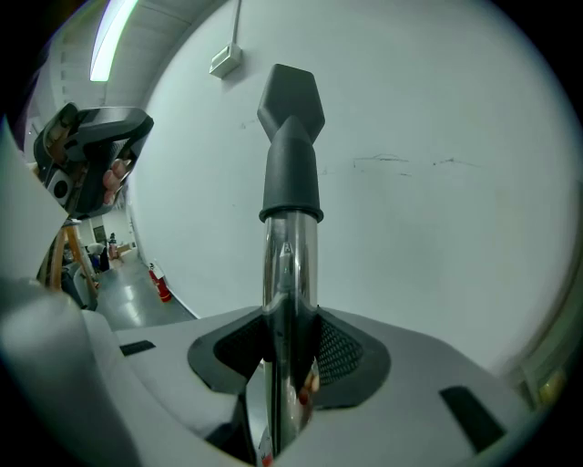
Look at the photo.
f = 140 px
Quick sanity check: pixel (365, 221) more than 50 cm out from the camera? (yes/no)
no

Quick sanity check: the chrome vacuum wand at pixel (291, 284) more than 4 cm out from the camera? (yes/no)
yes

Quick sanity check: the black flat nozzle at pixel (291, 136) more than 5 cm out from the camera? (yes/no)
yes

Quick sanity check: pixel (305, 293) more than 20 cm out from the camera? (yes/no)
no

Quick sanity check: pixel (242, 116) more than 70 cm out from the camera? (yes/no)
no

